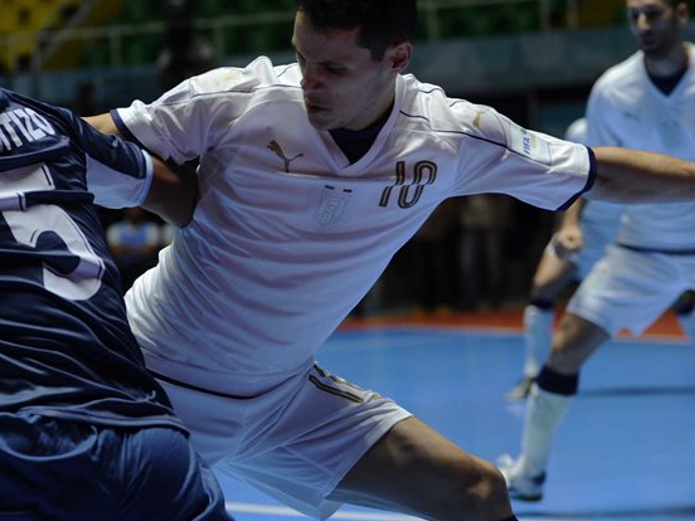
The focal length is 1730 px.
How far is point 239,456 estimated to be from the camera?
3.82 meters

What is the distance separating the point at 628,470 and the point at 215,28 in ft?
40.5

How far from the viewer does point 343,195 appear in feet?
11.8

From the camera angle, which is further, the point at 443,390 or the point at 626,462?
the point at 443,390

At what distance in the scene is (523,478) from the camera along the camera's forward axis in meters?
6.95

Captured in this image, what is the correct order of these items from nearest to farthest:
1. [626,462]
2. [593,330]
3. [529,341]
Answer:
[593,330], [626,462], [529,341]

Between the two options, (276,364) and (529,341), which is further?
(529,341)

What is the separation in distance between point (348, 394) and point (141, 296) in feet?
1.73

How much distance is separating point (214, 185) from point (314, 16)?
0.48 meters

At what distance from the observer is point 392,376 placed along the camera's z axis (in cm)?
1237

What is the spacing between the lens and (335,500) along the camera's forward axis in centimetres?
379

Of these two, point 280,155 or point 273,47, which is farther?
point 273,47

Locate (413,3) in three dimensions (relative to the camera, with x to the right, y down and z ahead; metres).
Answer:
(0.13, -0.50, 3.40)

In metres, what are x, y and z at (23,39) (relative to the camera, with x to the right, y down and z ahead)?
(-3.71, -2.54, 19.75)

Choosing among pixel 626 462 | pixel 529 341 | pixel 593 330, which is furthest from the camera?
pixel 529 341

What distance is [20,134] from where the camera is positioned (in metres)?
3.00

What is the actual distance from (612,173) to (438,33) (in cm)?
1599

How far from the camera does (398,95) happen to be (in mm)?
3658

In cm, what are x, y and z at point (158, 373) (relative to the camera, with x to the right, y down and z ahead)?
(-41, 24, 373)

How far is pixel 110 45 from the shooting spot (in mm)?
20299

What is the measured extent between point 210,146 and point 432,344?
466 inches

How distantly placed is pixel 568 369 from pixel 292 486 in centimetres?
309

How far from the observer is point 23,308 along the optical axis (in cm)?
289
